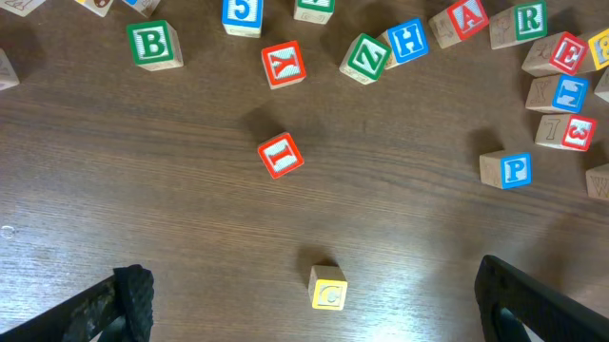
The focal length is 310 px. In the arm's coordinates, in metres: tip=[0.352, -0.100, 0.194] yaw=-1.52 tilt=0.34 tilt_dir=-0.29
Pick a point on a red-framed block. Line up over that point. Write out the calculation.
Red-framed block: at (278, 151)
Spot straight below the gripper: (279, 178)
Gap right in the image ≈ -0.002 m
Gap up in the image ≈ 0.028 m
Image right, in the arm's axes = (cos(yaw), sin(yaw)) = (cos(-1.52), sin(-1.52)) = (0.051, -0.999)
Image up, in the arm's axes = (-sin(yaw), cos(yaw)) = (0.999, 0.051)
Move = gap right × image right + gap up × image up = -0.002 × (0.051, -0.999) + 0.028 × (0.999, 0.051) = (0.028, 0.003) m
New position = tip + move = (0.352, -0.100) + (0.028, 0.003) = (0.380, -0.097) m
Distance to move = √(0.028² + 0.003²) = 0.028 m
Lined up already (within 0.02 m)? 0.028 ≥ 0.02, so no
